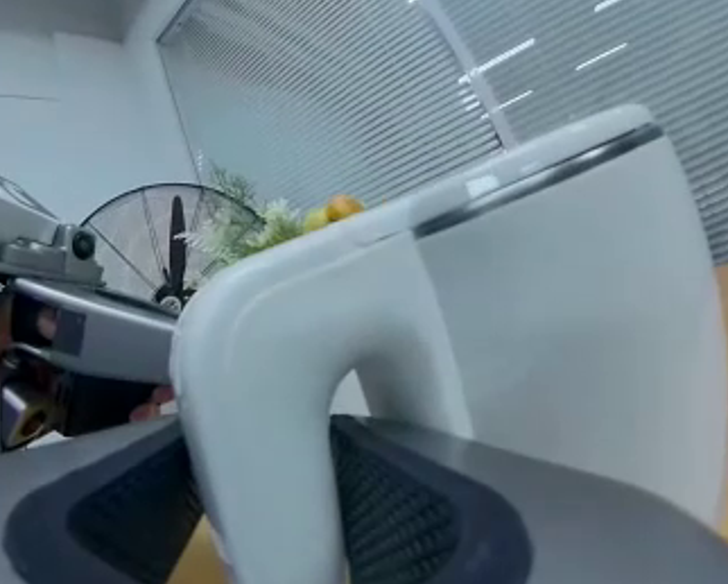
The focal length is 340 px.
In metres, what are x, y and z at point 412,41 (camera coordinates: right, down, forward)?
(0.165, -0.658, 0.789)

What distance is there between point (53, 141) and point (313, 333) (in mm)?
1555

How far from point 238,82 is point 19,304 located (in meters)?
1.23

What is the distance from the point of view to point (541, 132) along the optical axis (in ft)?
2.46

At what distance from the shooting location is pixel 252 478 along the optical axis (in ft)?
0.26

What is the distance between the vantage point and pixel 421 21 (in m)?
0.76

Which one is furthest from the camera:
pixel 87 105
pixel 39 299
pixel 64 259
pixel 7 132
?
pixel 87 105

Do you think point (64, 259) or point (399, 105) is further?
point (399, 105)

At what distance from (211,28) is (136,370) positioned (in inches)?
57.13

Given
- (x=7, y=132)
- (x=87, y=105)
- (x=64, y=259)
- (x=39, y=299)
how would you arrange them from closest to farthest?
(x=39, y=299) → (x=64, y=259) → (x=7, y=132) → (x=87, y=105)

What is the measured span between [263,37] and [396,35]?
1.616 ft

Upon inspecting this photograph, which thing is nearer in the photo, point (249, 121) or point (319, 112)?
point (319, 112)

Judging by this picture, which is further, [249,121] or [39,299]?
[249,121]

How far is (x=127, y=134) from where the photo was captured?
1179 millimetres

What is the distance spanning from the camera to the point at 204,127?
1.14 metres

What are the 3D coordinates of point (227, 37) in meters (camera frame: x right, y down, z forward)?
(-0.473, -0.956, 0.985)

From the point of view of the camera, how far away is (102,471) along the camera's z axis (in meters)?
0.06

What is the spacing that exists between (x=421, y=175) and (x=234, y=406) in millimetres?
911

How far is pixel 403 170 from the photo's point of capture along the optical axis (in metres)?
0.92

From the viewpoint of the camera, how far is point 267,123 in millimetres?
1032

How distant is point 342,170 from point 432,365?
971mm

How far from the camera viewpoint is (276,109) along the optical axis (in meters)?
1.00

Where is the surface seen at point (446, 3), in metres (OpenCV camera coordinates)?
(0.261, -0.729, 0.720)
